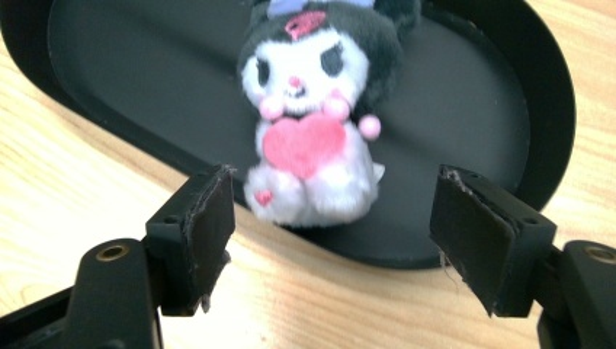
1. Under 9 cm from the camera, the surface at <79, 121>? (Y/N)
N
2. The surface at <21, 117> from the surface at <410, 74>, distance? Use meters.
around 0.225 m
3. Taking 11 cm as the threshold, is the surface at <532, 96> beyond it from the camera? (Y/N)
Y
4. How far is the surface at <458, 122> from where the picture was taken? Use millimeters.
around 169 mm
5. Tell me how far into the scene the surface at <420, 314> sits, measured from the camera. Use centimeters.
around 15.3 cm
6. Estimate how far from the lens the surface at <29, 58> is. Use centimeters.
around 18.0 cm
